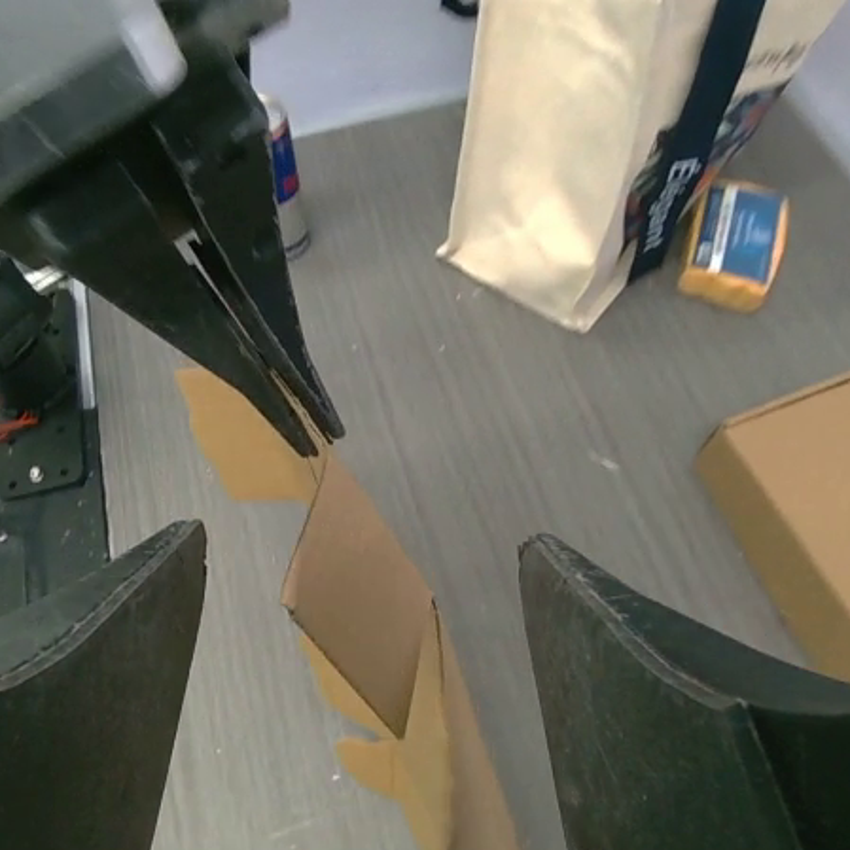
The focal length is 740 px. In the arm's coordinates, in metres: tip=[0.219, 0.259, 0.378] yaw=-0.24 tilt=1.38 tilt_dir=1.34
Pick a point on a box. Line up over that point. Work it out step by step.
Box: at (845, 481)
Where the gripper would land: (391, 759)
Offset right in the picture ≈ 0.290 m
Offset up in the picture ≈ 0.156 m
Picture right, in the arm's axes = (cos(yaw), sin(yaw)) = (cos(-0.24), sin(-0.24)) = (0.971, -0.238)
Picture up, in the arm's axes = (-sin(yaw), cos(yaw)) = (0.238, 0.971)
Move = offset right × picture right + offset up × picture up = 0.290 × (0.971, -0.238) + 0.156 × (0.238, 0.971) = (0.319, 0.082) m
Target = tip + move = (0.219, 0.259) + (0.319, 0.082) = (0.538, 0.341) m
Length of the move = √(0.319² + 0.082²) = 0.329 m
Already lined up (within 0.02 m)? 0.329 ≥ 0.02, so no
